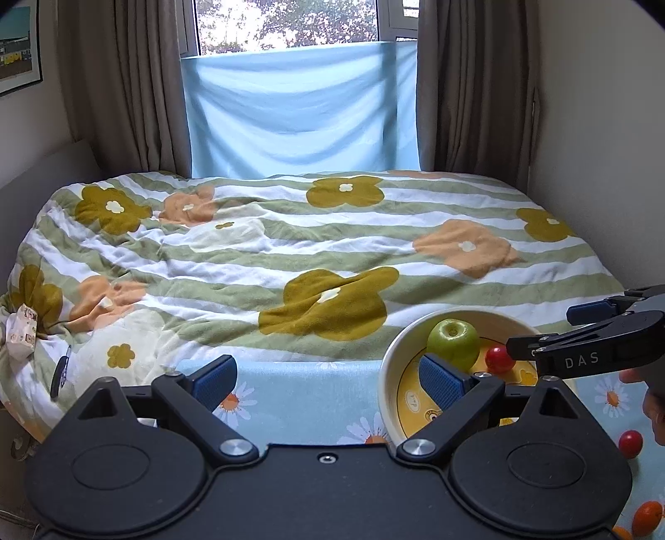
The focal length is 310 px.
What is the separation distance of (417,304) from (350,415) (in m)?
0.397

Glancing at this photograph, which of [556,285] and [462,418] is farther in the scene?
[556,285]

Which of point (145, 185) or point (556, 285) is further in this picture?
point (145, 185)

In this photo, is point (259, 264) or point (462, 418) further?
point (259, 264)

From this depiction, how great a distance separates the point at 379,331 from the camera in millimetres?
569

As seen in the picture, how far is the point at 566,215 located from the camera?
37.76 inches

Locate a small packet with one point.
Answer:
(21, 337)

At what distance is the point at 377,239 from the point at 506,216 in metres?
0.489

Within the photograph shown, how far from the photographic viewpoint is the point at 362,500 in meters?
0.048

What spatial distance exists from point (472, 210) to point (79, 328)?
4.026ft

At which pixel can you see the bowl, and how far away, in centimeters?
[391, 374], 26.8 centimeters

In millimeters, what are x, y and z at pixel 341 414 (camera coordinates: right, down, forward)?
(12, 116, 268)

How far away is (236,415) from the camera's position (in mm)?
270

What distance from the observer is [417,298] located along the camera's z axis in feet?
2.043

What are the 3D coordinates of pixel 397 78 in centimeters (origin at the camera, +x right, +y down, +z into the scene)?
(32.5, -97.6, 117.3)

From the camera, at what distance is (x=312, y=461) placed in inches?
2.33

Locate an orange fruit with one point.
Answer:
(647, 517)

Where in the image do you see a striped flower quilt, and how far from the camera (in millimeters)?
[316,258], 778 millimeters

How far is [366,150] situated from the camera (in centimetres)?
139.5

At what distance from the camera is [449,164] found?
1313 mm

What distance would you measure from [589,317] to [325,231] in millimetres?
721
